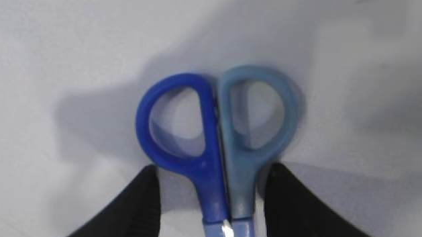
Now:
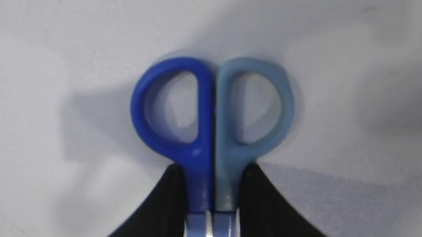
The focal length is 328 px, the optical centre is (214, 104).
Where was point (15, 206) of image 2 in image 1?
[3, 197]
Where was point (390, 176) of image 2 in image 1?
[391, 170]
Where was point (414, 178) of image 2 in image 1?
[415, 173]
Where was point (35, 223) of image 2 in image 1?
[23, 216]
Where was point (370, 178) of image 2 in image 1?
[369, 172]
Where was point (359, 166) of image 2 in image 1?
[359, 159]
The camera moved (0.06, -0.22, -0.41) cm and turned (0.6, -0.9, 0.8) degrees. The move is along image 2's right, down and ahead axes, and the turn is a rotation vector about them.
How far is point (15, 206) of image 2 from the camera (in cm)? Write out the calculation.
Match in image 1: (3, 197)
Lens distortion: small
With the camera's turn undone = (3, 197) rotated by (-0.6, 0.9, -0.8) degrees = (11, 203)
Parallax in x = 11 - 15 = -4 px, too small to triangulate
Depth by eye: about 12.3 cm
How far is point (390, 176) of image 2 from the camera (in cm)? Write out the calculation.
Match in image 1: (391, 170)
Lens distortion: small
With the camera's turn undone = (391, 170) rotated by (-0.6, 0.9, -0.8) degrees = (399, 172)
Parallax in x = 399 - 390 = 9 px, too small to triangulate
Depth by eye: about 11.8 cm
